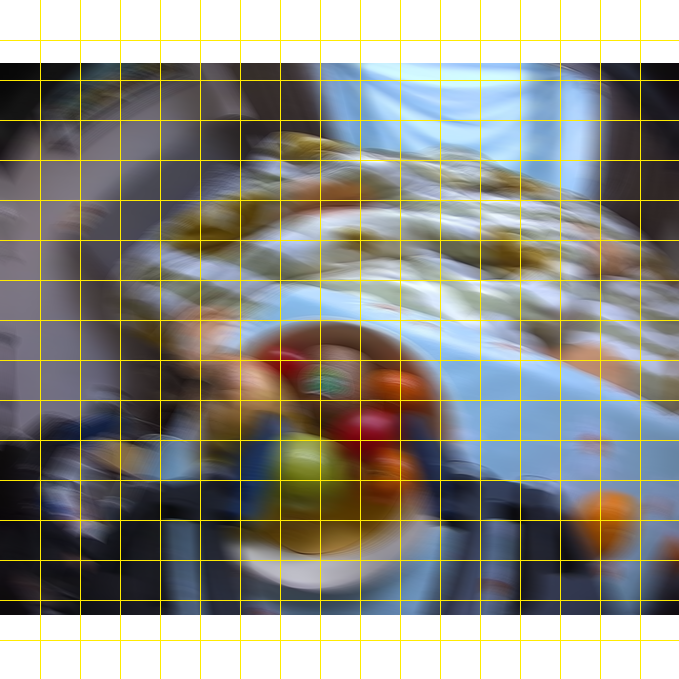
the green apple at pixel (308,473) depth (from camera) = 13 centimeters
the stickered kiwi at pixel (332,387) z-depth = 17 centimeters
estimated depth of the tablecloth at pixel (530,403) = 16 centimeters
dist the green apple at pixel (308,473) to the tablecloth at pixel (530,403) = 17 centimeters
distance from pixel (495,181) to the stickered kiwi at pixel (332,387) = 91 centimeters
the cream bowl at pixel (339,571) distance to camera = 12 centimeters
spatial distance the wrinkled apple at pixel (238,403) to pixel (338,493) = 8 centimeters
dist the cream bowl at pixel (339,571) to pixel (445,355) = 18 centimeters
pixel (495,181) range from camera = 61 centimeters
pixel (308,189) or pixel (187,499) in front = pixel (187,499)
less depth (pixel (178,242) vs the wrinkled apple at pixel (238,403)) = the wrinkled apple at pixel (238,403)
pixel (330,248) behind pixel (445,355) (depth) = 35 centimeters
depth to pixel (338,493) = 14 centimeters
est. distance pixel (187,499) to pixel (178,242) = 82 centimeters
